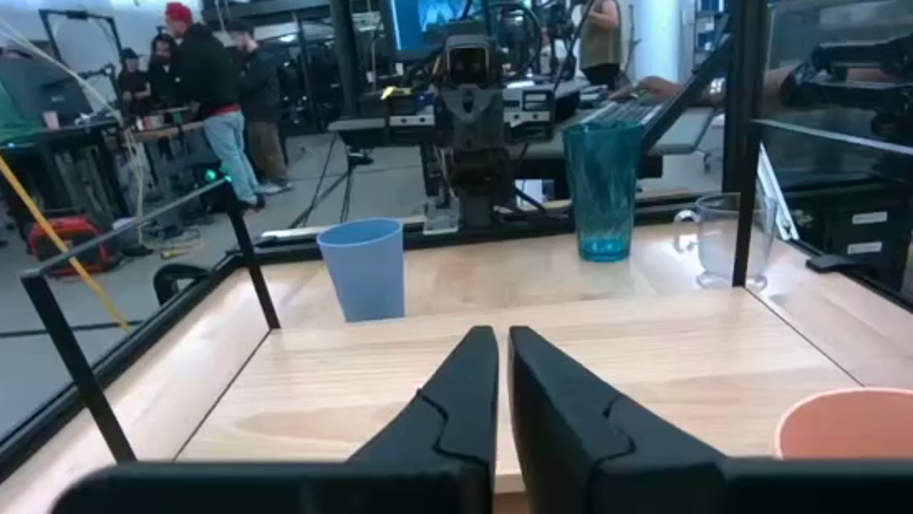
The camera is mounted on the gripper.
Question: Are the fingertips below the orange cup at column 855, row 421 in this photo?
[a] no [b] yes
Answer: a

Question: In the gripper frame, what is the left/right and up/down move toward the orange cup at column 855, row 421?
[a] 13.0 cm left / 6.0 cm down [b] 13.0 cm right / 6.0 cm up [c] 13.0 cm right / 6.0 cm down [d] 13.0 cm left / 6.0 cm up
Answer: c

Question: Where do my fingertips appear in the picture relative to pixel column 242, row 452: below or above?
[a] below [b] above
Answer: b

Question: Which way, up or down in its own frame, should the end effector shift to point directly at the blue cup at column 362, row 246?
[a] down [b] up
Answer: a

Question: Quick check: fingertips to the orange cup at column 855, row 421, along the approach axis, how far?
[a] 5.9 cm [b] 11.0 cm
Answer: a

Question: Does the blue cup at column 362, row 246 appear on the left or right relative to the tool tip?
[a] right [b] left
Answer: b

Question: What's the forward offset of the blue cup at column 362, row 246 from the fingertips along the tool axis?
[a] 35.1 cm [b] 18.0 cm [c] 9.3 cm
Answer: a

